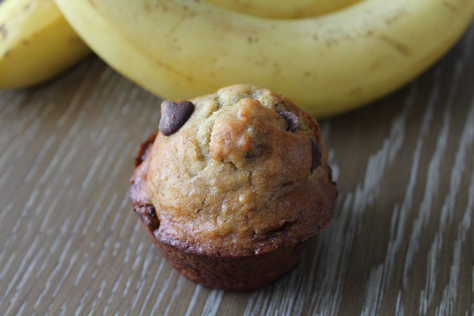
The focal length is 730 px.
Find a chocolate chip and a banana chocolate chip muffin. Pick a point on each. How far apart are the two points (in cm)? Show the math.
Chocolate chip: at (174, 115), depth: about 21.0 cm
Banana chocolate chip muffin: at (233, 186), depth: about 20.2 cm
Gap across the image: about 2.6 cm
Depth gap = 21.0 - 20.2 = 0.8 cm
Distance = sqrt(gap across the image^2 + depth gap^2) = sqrt(2.6^2 + 0.8^2) = 2.7 cm
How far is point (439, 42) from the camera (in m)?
0.259
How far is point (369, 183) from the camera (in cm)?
25.8
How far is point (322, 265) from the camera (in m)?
0.235
